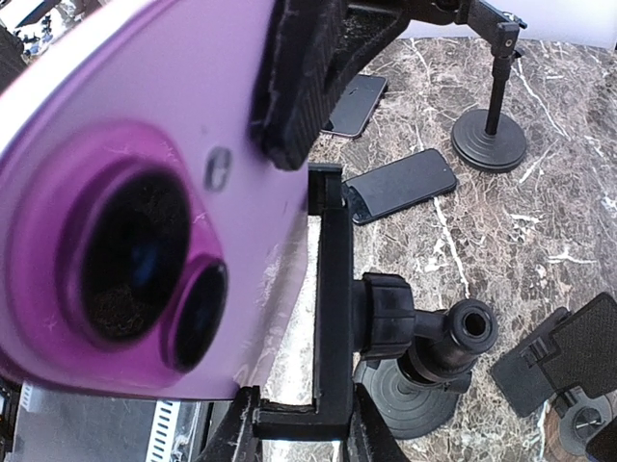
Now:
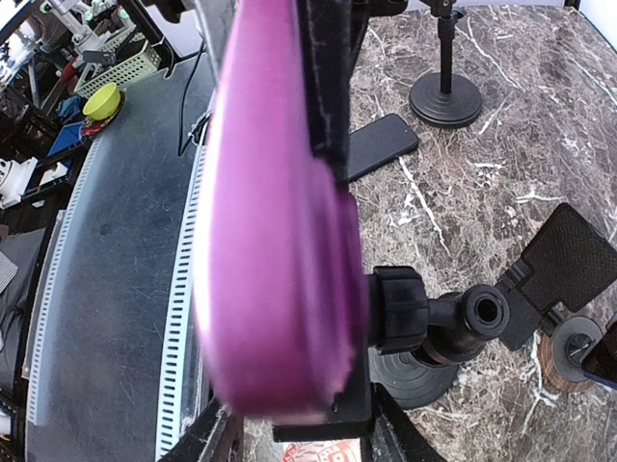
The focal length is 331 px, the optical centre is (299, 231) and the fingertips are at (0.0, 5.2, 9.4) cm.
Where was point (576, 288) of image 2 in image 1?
[599, 377]
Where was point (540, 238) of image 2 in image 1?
[573, 321]
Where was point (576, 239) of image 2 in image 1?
[609, 330]
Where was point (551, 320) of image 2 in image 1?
[566, 401]
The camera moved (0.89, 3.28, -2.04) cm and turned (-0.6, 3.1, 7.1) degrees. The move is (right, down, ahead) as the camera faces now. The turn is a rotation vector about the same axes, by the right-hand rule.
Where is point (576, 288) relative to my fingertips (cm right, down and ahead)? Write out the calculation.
In image 1: (599, 377)
Lens distortion: too large to triangulate
Estimated depth: about 18.0 cm
Right of the camera: about 20.2 cm
Down from the camera: about 4.1 cm
From the fingertips = (right, down, depth) - fingertips = (20.2, 4.1, 18.0) - (0.0, 5.2, 9.4) = (20.2, -1.1, 8.6) cm
Would the fingertips close on that exact spot? no
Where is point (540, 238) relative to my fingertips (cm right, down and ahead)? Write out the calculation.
In image 1: (573, 321)
Lens distortion: too large to triangulate
Estimated depth: about 20.1 cm
Right of the camera: about 17.9 cm
Down from the camera: about 0.5 cm
From the fingertips = (right, down, depth) - fingertips = (17.9, 0.5, 20.1) - (0.0, 5.2, 9.4) = (17.9, -4.7, 10.7) cm
Would the fingertips close on that exact spot? no
